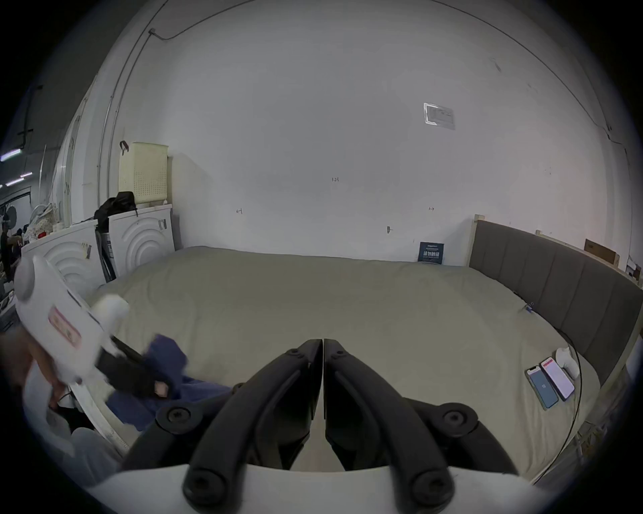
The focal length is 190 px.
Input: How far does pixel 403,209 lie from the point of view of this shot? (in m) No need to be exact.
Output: Depth: 1.05 metres.
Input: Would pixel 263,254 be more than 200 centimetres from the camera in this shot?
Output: no
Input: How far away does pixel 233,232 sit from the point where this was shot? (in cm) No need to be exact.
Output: Its depth is about 123 centimetres.
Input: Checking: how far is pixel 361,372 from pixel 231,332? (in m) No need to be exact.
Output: That's roughly 0.47 metres.
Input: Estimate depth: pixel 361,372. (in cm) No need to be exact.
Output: Roughly 7 centimetres.
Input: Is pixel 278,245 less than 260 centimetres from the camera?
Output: yes
